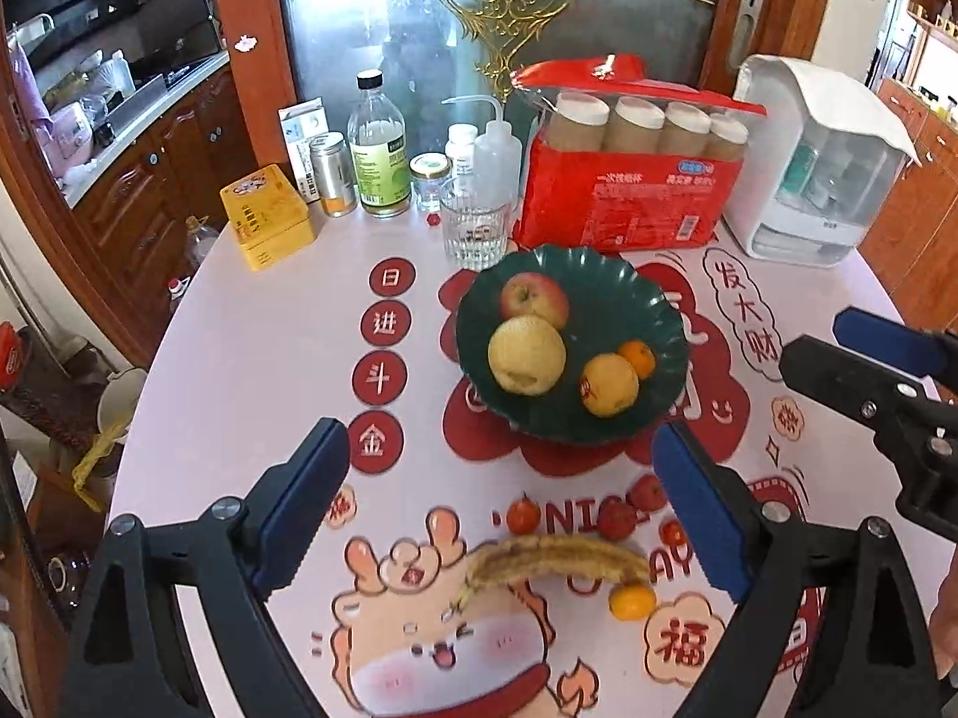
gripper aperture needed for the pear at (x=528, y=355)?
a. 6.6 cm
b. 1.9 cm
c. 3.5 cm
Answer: a
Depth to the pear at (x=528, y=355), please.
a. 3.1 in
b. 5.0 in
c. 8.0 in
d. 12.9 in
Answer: d
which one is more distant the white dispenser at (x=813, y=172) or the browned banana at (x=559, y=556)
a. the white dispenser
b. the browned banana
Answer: a
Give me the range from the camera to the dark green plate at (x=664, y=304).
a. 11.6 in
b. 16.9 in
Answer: b
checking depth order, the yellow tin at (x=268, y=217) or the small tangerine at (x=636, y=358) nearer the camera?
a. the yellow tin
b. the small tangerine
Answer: b
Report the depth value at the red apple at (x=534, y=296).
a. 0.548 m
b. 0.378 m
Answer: b
